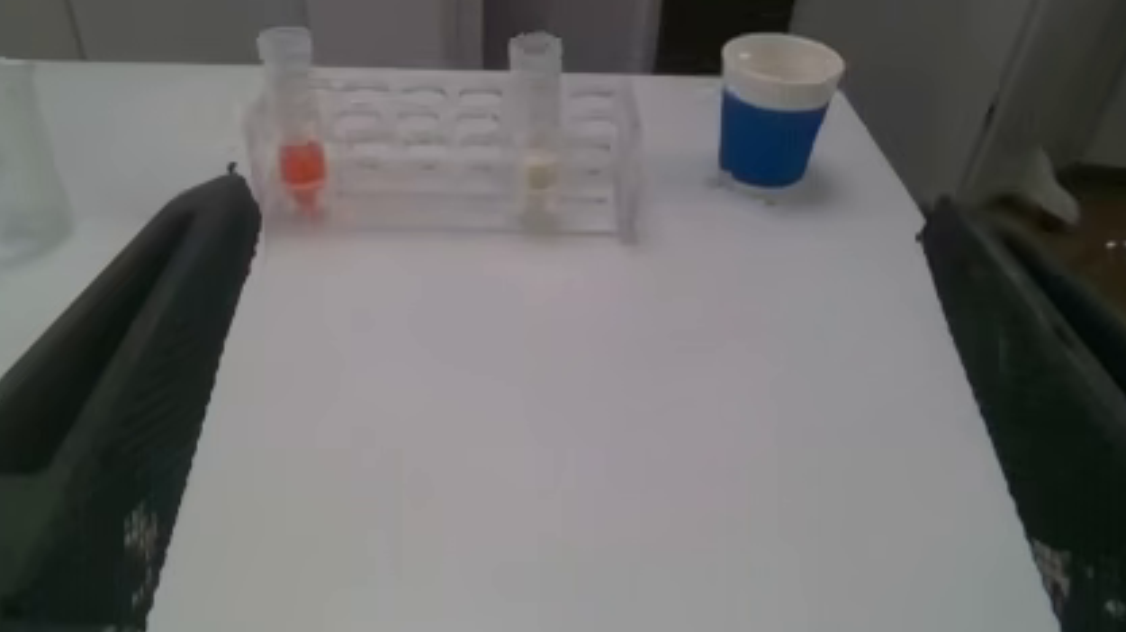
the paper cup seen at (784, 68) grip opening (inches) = 2.5
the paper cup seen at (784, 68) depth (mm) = 585
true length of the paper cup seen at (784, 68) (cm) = 10.3
